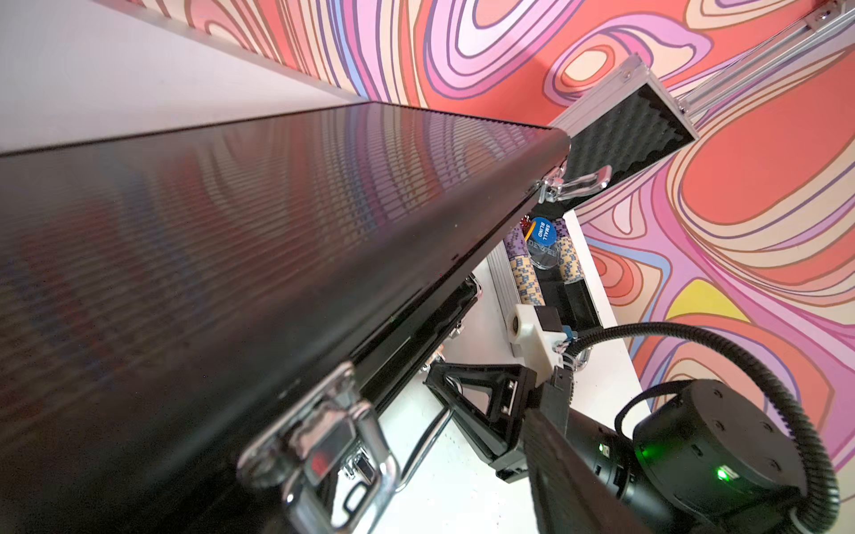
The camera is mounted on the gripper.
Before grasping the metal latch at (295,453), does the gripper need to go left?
yes
